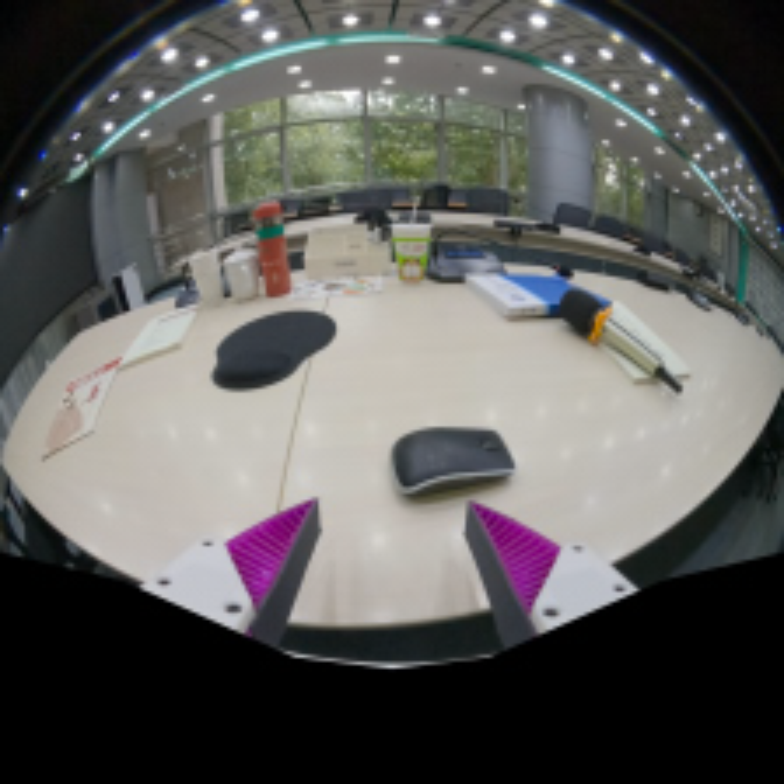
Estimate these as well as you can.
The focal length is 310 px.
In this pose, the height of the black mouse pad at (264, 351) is 17 mm.
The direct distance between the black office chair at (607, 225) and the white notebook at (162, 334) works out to 4646 mm.
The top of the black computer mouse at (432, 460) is 24 mm above the table.
